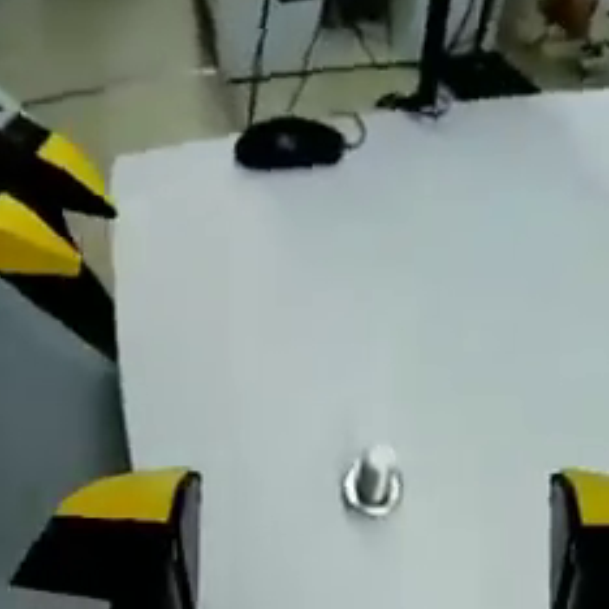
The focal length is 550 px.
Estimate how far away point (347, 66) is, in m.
2.25
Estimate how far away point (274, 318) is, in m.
0.43
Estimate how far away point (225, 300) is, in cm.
44.5
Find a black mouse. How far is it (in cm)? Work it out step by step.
Location: (274, 144)
Edges: (238, 141), (344, 141)
Size in pixels = 344 - 238 = 106 px
Real size ≈ 11.3 cm
Depth = focal length × real size / size in pixels = 550 × 11.3 / 106 = 58.6 cm
